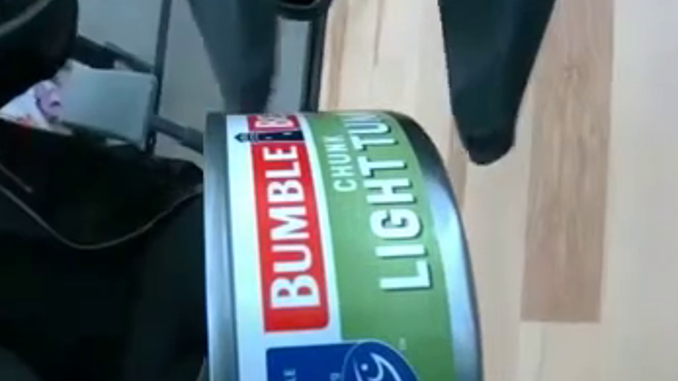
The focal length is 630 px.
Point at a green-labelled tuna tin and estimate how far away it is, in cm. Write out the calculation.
Pixel: (346, 364)
Endpoints: (211, 365), (480, 355)
Size in the image = sqrt((480 - 211)^2 + (365 - 355)^2) = 269 px
True size: about 3.5 cm
Depth = focal length * true size / size in the image = 630 * 3.5 / 269 = 8.2 cm
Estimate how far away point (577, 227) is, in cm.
37.9
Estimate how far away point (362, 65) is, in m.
0.53
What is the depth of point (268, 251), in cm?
8.3
